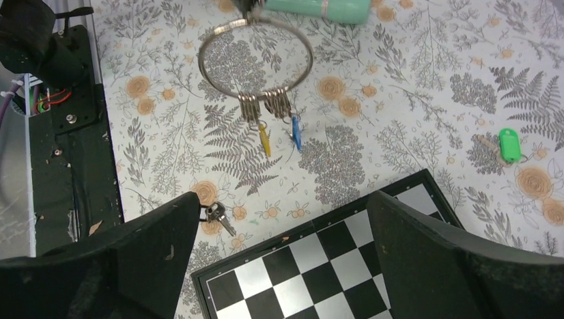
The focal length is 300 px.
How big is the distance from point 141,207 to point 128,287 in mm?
358

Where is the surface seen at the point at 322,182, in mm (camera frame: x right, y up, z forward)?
(54, -31, 392)

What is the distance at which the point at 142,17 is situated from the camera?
0.52 m

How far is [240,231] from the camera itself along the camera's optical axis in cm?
38.2

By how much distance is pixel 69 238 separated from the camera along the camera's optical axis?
0.40 meters

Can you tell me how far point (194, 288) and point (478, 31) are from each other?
537mm

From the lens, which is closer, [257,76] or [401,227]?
[401,227]

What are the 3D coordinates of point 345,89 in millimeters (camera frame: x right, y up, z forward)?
(93, 102, 431)

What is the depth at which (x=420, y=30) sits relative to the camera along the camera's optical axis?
451mm

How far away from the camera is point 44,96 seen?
0.48m

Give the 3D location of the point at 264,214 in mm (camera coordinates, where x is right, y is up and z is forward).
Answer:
(-23, -71, 386)

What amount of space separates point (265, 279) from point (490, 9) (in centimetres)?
51.7

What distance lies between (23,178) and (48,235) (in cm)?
10.4

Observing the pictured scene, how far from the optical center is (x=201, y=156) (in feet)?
1.38

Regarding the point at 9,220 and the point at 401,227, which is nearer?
the point at 401,227

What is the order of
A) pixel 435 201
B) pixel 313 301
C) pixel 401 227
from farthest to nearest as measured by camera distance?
pixel 435 201 > pixel 313 301 > pixel 401 227

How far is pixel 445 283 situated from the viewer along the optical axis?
0.254ft

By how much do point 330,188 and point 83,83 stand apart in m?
0.42

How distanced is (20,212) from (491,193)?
0.64 metres

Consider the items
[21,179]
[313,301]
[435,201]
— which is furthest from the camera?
[21,179]

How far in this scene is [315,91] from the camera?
43.5 cm

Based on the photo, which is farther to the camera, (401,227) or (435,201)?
(435,201)

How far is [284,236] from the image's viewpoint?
1.162ft
